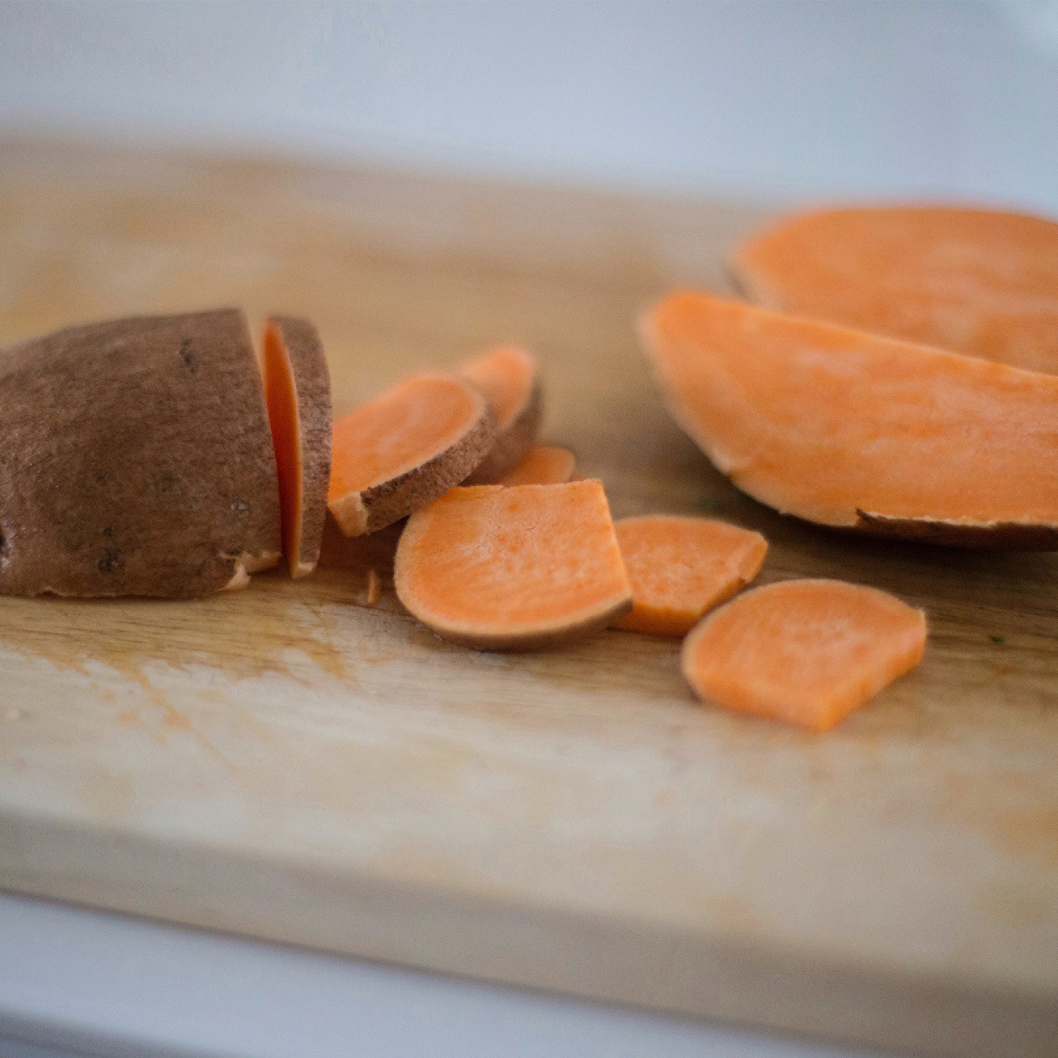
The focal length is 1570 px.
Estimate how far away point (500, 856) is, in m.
0.255
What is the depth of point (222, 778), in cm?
26.5
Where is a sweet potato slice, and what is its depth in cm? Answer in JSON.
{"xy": [298, 435], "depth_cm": 29.8}
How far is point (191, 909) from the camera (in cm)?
26.0
